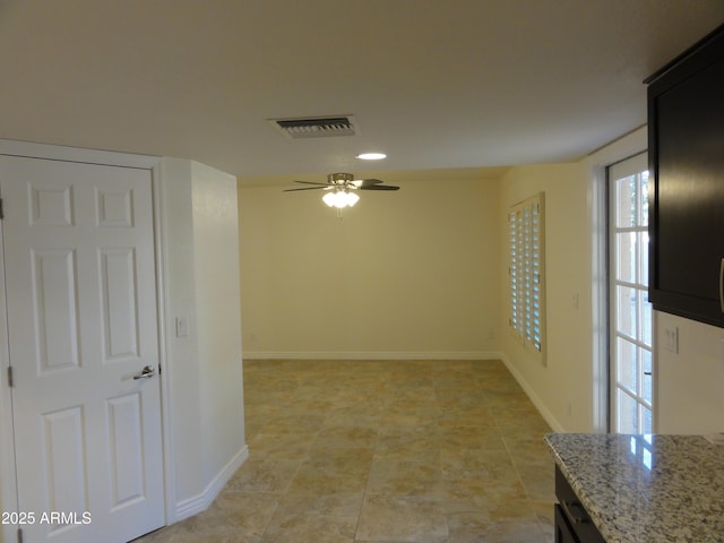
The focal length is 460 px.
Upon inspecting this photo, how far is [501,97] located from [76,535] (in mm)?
2899

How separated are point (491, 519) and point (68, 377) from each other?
2423mm

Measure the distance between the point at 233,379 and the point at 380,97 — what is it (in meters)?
2.42

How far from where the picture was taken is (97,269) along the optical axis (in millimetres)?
2424

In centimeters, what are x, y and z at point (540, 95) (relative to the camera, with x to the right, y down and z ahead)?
(65, -64, 167)

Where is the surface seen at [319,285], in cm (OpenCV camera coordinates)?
(-60, 20, 650)

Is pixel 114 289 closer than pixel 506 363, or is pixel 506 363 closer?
pixel 114 289

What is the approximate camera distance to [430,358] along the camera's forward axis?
20.9 feet

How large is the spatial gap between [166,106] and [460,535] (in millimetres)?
2528

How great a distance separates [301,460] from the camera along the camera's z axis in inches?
136

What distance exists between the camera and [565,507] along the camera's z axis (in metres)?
1.51

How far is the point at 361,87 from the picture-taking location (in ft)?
5.10

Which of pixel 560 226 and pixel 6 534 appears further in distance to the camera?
pixel 560 226

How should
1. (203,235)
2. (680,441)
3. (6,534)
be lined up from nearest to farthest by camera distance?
(680,441) → (6,534) → (203,235)

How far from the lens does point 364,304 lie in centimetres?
645

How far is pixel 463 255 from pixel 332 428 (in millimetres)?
3179

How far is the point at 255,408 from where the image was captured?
15.3 feet

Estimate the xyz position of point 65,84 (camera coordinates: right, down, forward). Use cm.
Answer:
(-96, -60, 147)

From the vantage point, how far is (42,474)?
7.41 feet

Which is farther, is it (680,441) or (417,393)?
(417,393)

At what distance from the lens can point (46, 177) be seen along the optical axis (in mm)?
2268

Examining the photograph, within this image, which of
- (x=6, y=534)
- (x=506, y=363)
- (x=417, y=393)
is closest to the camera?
(x=6, y=534)

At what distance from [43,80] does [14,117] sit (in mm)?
519
